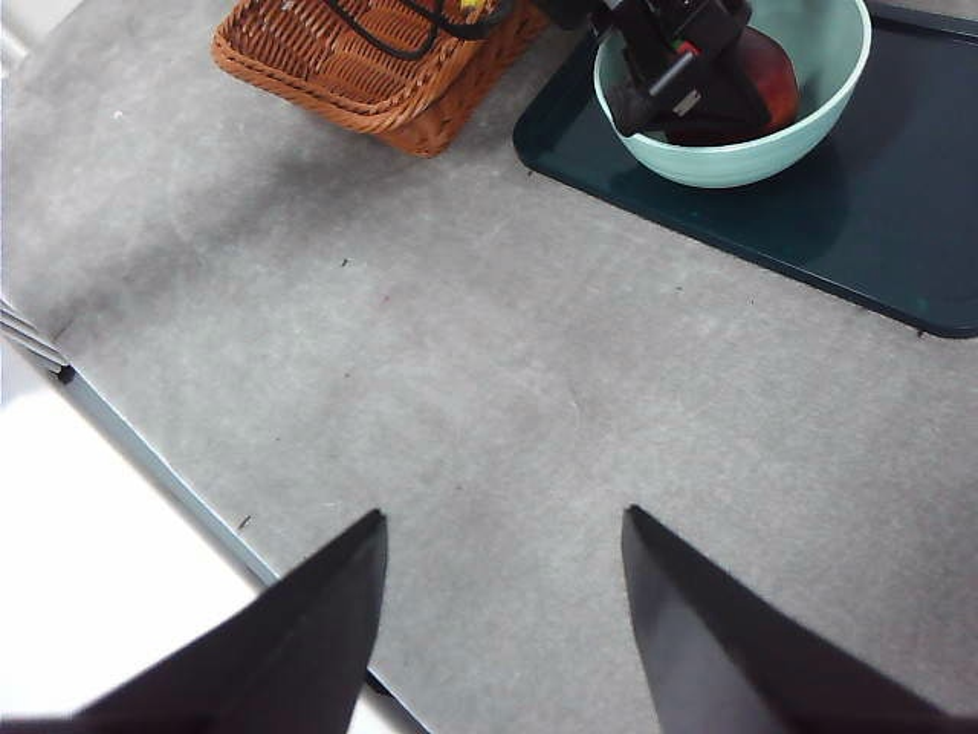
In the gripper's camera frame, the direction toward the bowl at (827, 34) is up.
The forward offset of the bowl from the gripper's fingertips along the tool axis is 24.9 centimeters.
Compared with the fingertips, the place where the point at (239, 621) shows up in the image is lower.
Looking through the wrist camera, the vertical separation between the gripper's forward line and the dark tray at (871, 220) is 1.9 centimeters up.
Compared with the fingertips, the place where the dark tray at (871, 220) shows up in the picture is higher.
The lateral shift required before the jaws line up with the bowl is 15.0 centimeters to the right.
